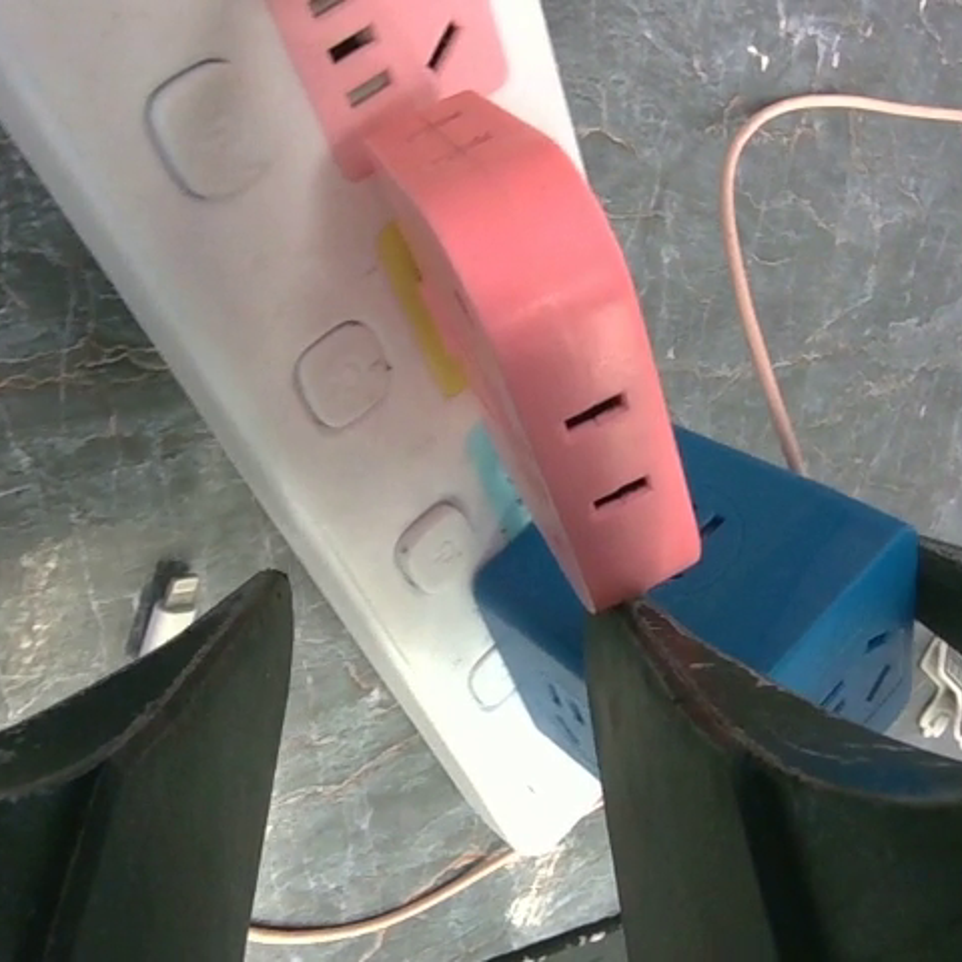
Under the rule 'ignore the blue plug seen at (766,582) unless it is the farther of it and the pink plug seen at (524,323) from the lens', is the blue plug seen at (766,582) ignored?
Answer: no
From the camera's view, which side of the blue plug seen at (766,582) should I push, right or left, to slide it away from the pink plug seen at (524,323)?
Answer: left
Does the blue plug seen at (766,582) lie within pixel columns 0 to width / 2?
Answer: no
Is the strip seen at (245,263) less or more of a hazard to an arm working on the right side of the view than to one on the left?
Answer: less
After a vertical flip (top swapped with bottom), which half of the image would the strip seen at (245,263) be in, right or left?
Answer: left
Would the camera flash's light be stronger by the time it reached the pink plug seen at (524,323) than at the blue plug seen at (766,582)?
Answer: yes
